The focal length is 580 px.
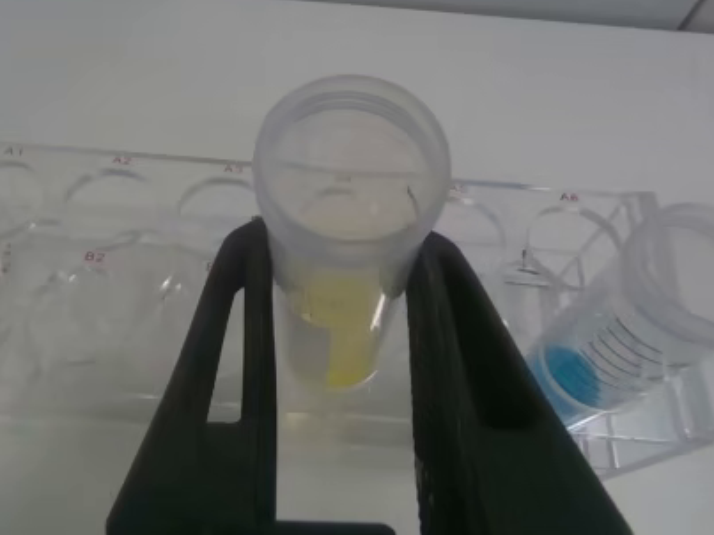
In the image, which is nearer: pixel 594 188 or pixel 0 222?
pixel 0 222

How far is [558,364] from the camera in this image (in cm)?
17.7

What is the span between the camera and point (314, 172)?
104 millimetres

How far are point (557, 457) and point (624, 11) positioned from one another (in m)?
0.34

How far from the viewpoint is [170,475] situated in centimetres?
7.4

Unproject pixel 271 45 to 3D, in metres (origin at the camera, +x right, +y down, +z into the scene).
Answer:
(-0.048, -0.124, 0.317)

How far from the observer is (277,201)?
0.10m

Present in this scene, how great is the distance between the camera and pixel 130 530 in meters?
0.07

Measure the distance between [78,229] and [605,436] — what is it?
23.3 centimetres

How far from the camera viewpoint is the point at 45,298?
228 mm

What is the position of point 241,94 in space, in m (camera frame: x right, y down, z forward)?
(-0.061, -0.091, 0.297)

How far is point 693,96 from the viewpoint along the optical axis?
32.9 centimetres

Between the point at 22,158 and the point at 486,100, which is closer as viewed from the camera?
the point at 22,158

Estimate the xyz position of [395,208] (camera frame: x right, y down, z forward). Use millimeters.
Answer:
(7, -11, 105)

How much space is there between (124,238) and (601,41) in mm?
284

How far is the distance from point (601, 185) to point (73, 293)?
249mm

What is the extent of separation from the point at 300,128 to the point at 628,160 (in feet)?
0.80

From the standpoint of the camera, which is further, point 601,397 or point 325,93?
point 601,397

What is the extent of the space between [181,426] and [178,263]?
0.16m

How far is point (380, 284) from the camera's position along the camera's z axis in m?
0.12

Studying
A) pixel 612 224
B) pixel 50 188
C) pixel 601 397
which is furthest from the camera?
pixel 612 224

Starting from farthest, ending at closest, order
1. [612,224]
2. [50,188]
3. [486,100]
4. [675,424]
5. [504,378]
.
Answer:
[486,100] → [612,224] → [50,188] → [675,424] → [504,378]

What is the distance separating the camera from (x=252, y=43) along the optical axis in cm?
31.6
